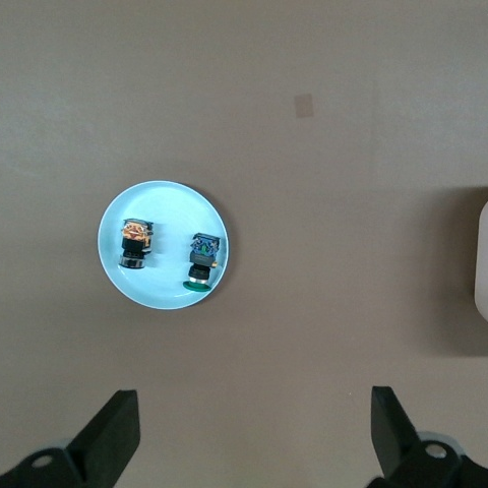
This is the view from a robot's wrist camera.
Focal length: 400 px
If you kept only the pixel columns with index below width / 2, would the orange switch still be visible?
yes
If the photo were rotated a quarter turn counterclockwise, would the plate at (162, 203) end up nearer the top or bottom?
bottom
